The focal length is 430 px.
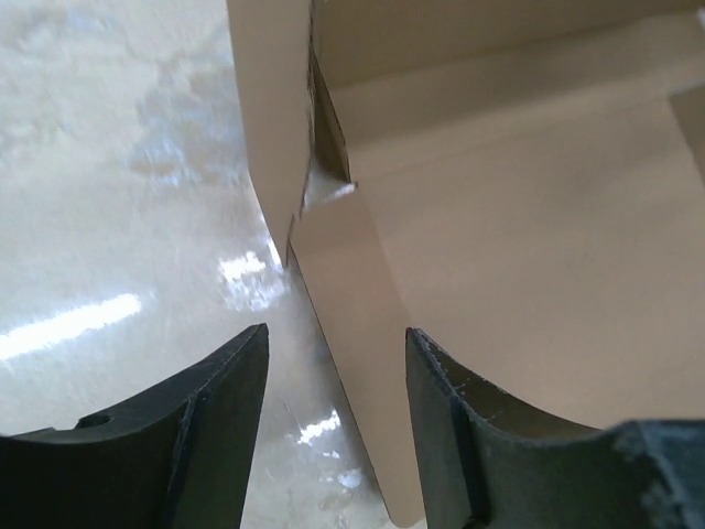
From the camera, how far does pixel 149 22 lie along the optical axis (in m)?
0.23

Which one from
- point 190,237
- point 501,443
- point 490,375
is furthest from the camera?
point 490,375

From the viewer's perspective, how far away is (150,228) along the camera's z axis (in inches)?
8.44

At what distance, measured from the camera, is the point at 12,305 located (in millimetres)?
195

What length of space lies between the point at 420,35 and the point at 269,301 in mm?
167

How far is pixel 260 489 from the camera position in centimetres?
21.0

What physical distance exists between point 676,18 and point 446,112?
0.22 metres

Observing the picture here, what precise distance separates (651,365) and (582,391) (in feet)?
0.19

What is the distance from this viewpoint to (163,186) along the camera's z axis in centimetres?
21.9

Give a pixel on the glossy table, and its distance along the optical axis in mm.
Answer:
(99,320), 203 mm

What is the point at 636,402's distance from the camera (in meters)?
0.27

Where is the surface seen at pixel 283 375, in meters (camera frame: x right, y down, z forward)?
(-0.039, 0.055, 0.220)

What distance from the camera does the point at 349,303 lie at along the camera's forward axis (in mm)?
233

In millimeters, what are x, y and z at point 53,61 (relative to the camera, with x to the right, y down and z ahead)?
(-154, -104, 214)

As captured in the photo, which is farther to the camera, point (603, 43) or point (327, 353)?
point (603, 43)

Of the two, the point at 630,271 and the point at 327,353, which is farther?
the point at 630,271

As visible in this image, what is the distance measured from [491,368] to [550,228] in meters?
0.10

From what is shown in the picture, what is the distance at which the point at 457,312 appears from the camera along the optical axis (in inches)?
9.74
